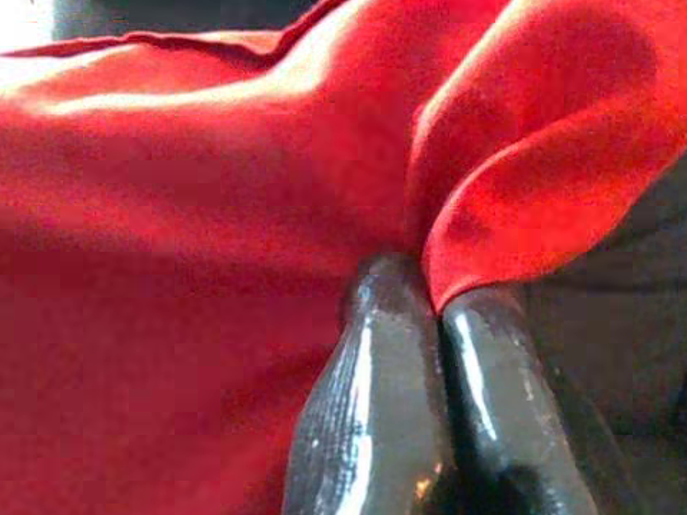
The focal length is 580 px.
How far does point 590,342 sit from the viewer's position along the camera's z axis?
39.2cm

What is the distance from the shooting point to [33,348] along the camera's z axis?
0.345 ft

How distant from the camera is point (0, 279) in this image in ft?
0.35

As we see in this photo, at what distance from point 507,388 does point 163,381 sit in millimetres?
64

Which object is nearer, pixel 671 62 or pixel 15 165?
pixel 671 62

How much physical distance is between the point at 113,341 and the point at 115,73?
0.195 ft

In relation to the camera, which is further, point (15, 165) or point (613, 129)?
point (15, 165)

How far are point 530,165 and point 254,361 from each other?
0.183ft

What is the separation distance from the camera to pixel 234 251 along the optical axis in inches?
3.97

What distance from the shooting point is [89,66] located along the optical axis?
125 mm

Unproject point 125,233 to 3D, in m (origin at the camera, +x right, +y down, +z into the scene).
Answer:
(-0.038, -0.004, 0.102)

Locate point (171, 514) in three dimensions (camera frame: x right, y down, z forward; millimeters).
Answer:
(-28, 42, 94)

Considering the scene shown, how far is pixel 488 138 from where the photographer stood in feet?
0.28

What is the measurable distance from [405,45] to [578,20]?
0.104 ft

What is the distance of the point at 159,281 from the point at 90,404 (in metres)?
0.03

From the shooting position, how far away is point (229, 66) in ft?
0.43

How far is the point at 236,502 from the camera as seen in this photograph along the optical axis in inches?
3.66

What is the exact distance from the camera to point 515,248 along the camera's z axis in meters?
0.08

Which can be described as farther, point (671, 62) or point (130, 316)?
point (130, 316)

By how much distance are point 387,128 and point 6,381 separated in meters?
0.08

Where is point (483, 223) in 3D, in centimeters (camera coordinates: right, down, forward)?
(1.9, -0.5, 7.7)
